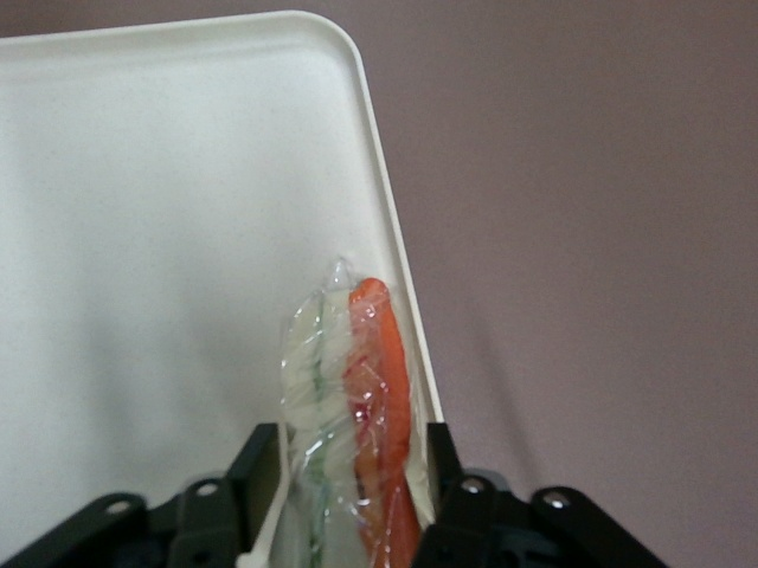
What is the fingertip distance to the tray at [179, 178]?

6.1 inches

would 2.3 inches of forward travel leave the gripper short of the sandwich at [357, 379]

No

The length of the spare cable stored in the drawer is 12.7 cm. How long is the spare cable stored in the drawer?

12.7 cm

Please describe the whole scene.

A pale, shallow tray with rounded corners sits on a plain brownish-mauve surface. Near its right edge is something that looks like a sandwich in clear wrap, with white, green and orange-red layers. Two black gripper fingers reach in from the bottom of the picture, one on each side of it.

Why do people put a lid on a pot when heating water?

A lid keeps heat and steam in, so the water boils sooner.

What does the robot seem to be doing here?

It seems to be picking up a wrapped food item from a tray or placing it there.

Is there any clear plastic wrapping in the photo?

Yes, there is.

